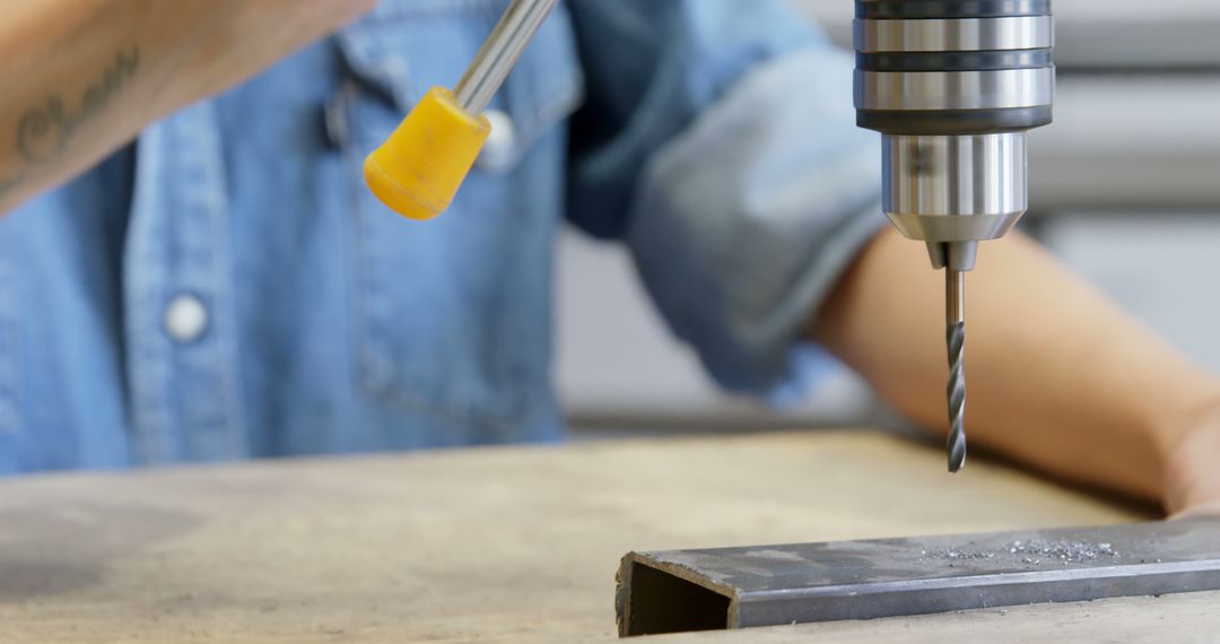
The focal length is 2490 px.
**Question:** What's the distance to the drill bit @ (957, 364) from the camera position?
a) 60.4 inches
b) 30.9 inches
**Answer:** b)

